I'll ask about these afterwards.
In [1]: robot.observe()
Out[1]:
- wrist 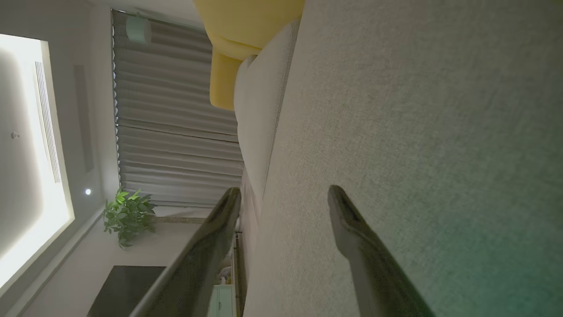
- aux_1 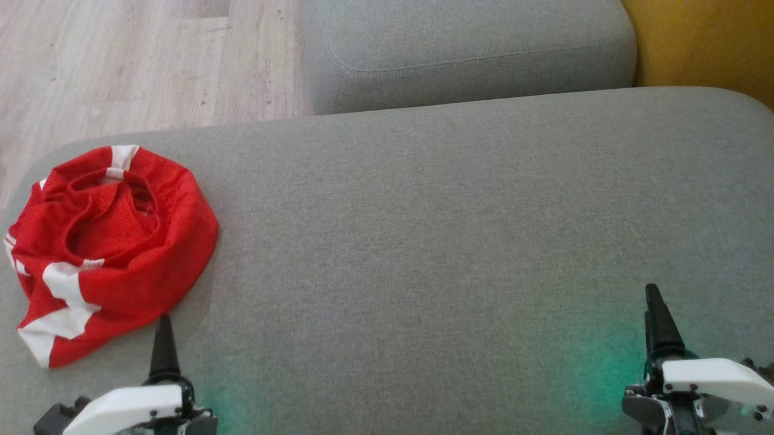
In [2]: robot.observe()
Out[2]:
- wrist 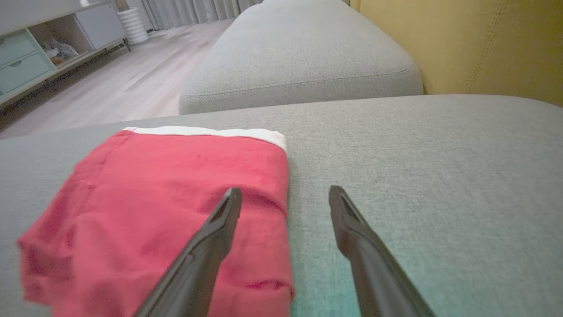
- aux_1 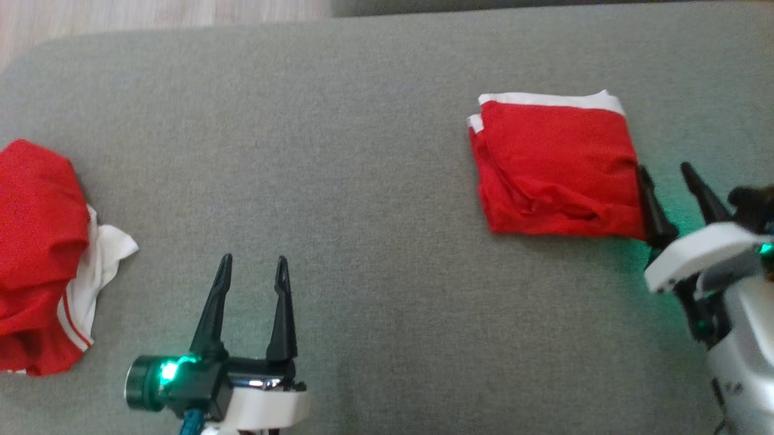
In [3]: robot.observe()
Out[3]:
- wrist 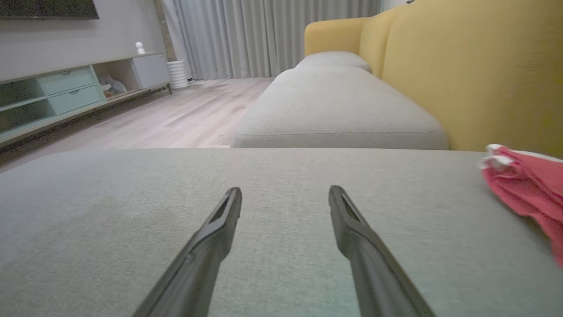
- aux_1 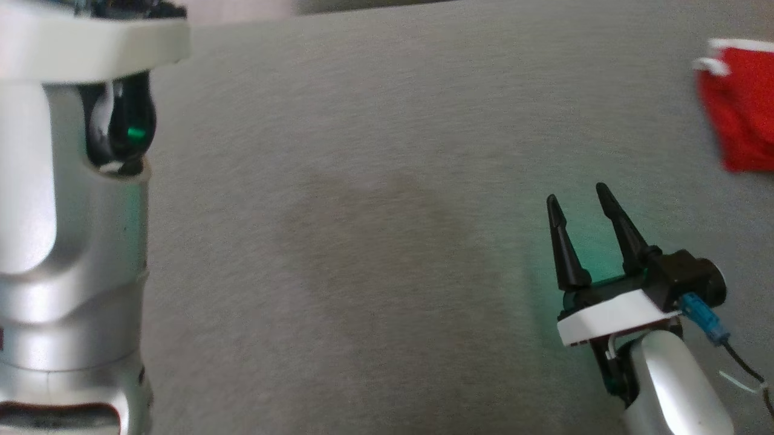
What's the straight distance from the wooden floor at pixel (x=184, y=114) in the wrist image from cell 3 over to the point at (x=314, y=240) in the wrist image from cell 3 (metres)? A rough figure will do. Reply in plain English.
Approximately 2.1 m.
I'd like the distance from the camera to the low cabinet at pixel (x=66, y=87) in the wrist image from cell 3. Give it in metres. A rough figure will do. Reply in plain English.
Approximately 1.6 m.
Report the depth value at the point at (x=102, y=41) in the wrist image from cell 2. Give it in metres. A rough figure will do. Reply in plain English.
2.0 m, roughly.
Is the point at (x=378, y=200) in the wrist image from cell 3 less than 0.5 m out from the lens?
Yes
